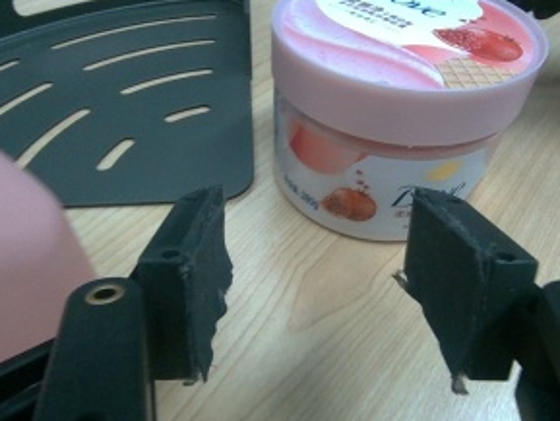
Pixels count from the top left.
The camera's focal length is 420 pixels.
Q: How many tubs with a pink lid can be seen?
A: There is one tub with a pink lid.
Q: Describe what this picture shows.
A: A pink-lidded tub with pictures of red fruit on it stands beyond a gripper's two black jaws, with a dark slotted object and a smooth pink object to the left.
Q: Any idea how far the spot located at (109, 92) is from the surface at (196, 80)? [millimetres] Leave out the unit.
A: 51
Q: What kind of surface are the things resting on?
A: They are resting on a light surface with a wood grain pattern.
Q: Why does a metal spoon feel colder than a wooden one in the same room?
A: Metal conducts heat away from your hand faster than wood does.
